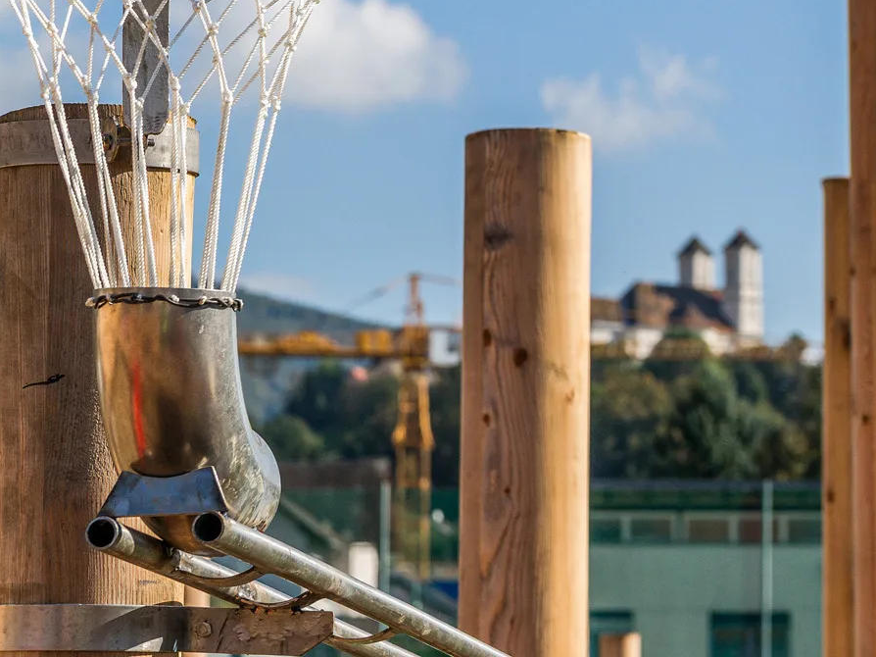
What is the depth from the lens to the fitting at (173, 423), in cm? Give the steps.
Edges: (184, 288), (184, 515)
Physical size parallel to the image plane: about 21.5 cm
Apparent size = 515 - 288 = 227 px
Focal length: about 3920 px
Depth = focal length * physical size / apparent size = 3920 * 21.5 / 227 = 371.3 cm
